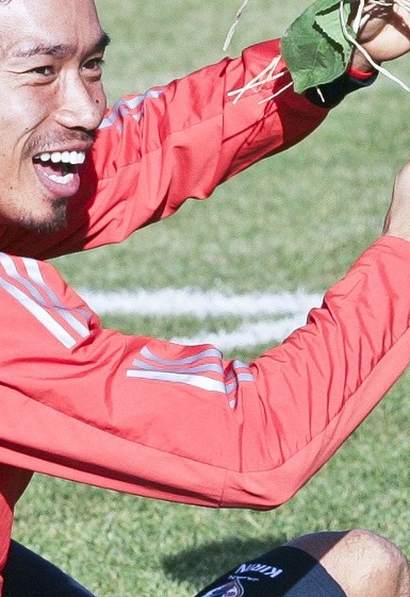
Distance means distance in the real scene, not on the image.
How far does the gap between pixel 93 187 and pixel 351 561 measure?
1.21 m

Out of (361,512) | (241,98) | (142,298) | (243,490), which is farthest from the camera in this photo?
(142,298)

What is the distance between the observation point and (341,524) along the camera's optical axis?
30.6 ft

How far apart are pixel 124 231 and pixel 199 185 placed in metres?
0.21

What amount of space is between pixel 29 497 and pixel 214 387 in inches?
165

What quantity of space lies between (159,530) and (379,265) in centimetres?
348

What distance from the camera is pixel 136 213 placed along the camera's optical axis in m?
7.56

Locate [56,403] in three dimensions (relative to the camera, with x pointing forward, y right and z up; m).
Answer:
(5.64, -0.21, -0.15)

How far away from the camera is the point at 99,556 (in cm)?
919

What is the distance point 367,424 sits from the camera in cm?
1043

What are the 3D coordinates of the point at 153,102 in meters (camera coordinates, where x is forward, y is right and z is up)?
(7.68, -0.10, 0.38)

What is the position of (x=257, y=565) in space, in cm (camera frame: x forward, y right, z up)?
(659, 9, -44)

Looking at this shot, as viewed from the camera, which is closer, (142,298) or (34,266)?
(34,266)

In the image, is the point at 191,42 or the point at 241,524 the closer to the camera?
the point at 241,524

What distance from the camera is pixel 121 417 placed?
5.65m

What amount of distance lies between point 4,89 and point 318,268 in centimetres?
632

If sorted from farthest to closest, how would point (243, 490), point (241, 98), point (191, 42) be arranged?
1. point (191, 42)
2. point (241, 98)
3. point (243, 490)

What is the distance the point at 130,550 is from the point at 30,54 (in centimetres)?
328

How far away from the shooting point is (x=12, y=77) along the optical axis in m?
6.08

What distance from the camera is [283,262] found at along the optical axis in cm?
1256

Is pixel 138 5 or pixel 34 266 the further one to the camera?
pixel 138 5

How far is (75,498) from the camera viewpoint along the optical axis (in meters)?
9.90

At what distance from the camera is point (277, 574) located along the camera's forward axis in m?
6.48
